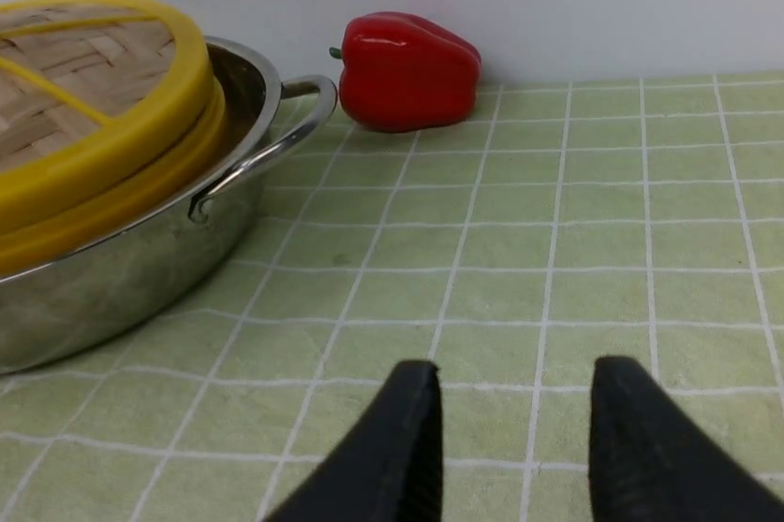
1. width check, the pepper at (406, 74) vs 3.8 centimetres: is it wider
Yes.
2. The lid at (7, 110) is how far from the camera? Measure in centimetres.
33.7 centimetres.
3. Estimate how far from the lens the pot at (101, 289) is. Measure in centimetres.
31.5 centimetres.
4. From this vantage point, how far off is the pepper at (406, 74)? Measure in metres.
0.456 metres.
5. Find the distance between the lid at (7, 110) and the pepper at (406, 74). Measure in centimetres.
19.3 centimetres.
